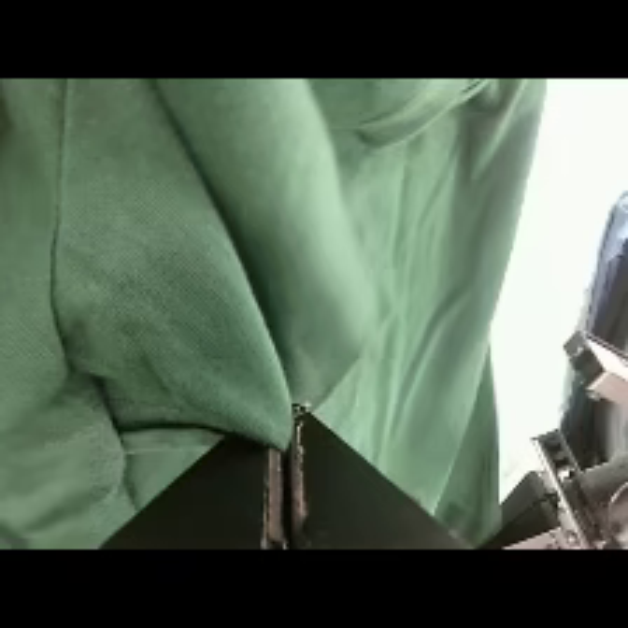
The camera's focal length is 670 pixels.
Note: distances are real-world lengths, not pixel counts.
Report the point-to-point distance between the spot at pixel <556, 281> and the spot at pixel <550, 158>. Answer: About 121 mm
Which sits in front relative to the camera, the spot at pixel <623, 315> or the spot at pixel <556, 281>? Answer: The spot at pixel <556, 281>
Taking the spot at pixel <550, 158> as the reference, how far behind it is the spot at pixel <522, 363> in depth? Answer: About 82 mm
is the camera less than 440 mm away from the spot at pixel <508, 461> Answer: No
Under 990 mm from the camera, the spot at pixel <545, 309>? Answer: Yes
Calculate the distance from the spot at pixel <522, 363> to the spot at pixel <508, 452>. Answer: About 89 mm
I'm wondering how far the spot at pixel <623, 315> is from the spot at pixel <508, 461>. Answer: About 194 mm
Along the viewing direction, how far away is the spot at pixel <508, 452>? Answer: About 570 mm
